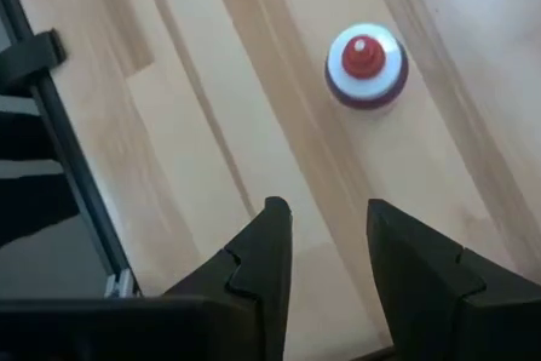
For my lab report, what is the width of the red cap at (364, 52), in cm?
1.5 centimetres
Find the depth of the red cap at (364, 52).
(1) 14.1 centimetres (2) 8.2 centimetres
(1) 14.1 centimetres
